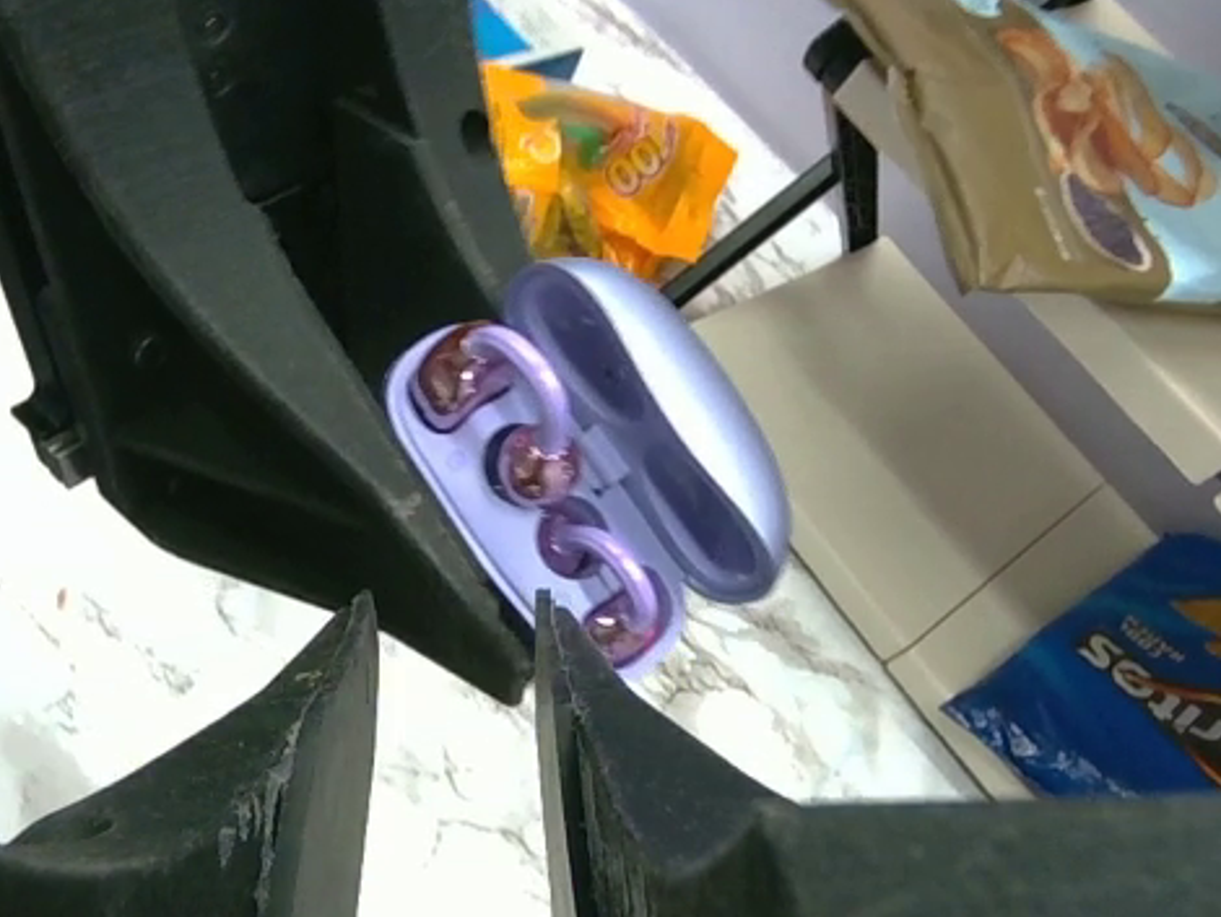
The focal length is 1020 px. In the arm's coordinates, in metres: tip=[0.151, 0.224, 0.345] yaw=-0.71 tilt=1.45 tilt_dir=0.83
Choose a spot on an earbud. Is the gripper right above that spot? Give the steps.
Earbud: pixel (624, 627)
Where the gripper would land: (453, 626)
Offset right in the image ~ 0.022 m
Offset up in the image ~ -0.003 m
Image right, in the arm's axes = (cos(yaw), sin(yaw)) = (cos(-0.71), sin(-0.71)) = (0.758, -0.652)
Image up, in the arm's axes = (-sin(yaw), cos(yaw)) = (0.652, 0.758)
Move = offset right * image right + offset up * image up = 0.022 * (0.758, -0.652) + (-0.003) * (0.652, 0.758) = (0.015, -0.017) m
New position = tip + move = (0.151, 0.224) + (0.015, -0.017) = (0.166, 0.207) m
Length of the move = sqrt(0.015**2 + (-0.017)**2) = 0.023 m
Lined up (within 0.02 m)? 0.023 >= 0.02, so no
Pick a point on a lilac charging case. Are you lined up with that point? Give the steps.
Lilac charging case: pixel (681, 474)
Where the gripper would land: (453, 626)
Offset right in the image ~ 0.023 m
Offset up in the image ~ 0.010 m
Image right, in the arm's axes = (cos(yaw), sin(yaw)) = (cos(-0.71), sin(-0.71)) = (0.758, -0.652)
Image up, in the arm's axes = (-sin(yaw), cos(yaw)) = (0.652, 0.758)
Move = offset right * image right + offset up * image up = 0.023 * (0.758, -0.652) + 0.010 * (0.652, 0.758) = (0.024, -0.007) m
New position = tip + move = (0.151, 0.224) + (0.024, -0.007) = (0.175, 0.217) m
Length of the move = sqrt(0.024**2 + (-0.007)**2) = 0.025 m
Lined up (within 0.02 m)? 0.025 >= 0.02, so no
